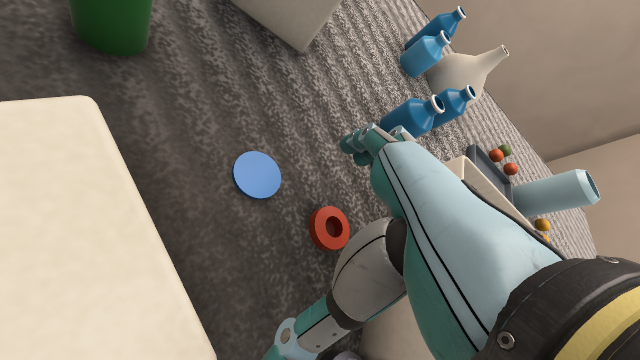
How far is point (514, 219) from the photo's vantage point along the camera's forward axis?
0.079 metres

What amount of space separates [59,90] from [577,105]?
2711 mm

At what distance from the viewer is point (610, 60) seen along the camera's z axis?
165.6cm

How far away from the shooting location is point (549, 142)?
218.4 centimetres

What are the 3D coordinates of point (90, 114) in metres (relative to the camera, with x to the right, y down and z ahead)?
(-0.104, -0.030, 0.119)

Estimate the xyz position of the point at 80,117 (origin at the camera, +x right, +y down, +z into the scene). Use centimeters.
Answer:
(-10.6, -2.8, 11.7)

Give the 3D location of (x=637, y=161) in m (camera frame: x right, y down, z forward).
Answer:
(2.129, -0.124, 1.773)

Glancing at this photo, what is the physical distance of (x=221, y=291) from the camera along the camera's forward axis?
181 mm

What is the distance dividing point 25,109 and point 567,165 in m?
2.903

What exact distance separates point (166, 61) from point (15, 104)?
0.125 meters

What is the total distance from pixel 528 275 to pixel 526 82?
2443 millimetres

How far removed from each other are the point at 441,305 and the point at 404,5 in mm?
662

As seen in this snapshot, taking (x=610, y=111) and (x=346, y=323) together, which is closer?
(x=346, y=323)

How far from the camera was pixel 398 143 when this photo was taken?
0.133 metres

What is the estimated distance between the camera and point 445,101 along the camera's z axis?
0.407 meters

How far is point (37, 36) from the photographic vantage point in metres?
0.168

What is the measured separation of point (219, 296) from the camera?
0.179 meters

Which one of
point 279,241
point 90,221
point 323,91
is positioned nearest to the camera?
point 90,221

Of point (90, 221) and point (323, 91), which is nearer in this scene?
point (90, 221)

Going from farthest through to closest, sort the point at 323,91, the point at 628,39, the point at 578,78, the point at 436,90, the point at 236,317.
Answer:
the point at 578,78 → the point at 628,39 → the point at 436,90 → the point at 323,91 → the point at 236,317

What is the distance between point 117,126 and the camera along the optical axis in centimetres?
17.7

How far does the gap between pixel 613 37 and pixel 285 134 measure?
234.9cm

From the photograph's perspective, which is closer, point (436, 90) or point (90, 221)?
point (90, 221)
